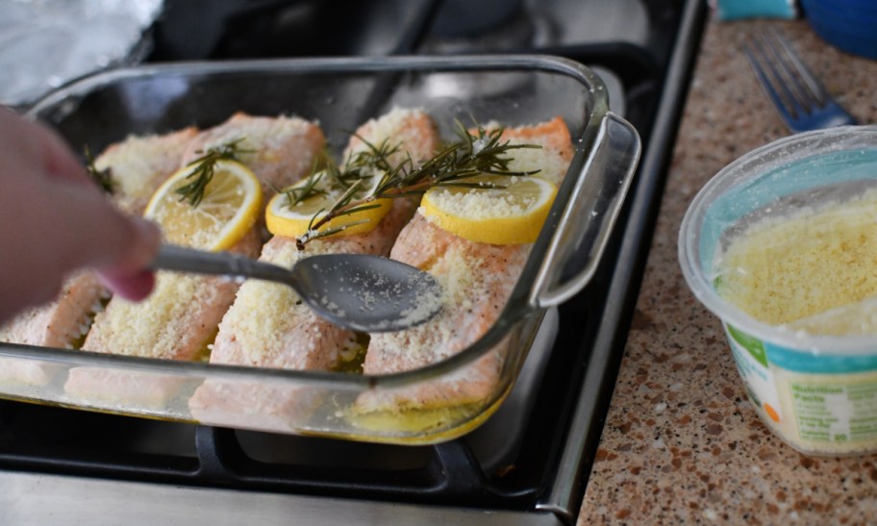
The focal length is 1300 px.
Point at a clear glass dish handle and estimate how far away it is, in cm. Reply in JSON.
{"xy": [589, 212], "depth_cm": 54.1}
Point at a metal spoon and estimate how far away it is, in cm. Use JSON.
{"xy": [329, 286], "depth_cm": 55.7}
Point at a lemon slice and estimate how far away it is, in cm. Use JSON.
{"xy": [491, 209], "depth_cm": 57.6}
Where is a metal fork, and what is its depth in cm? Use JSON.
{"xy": [792, 86], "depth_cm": 69.5}
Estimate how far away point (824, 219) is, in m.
0.54
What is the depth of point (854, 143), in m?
0.54
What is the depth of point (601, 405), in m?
0.57
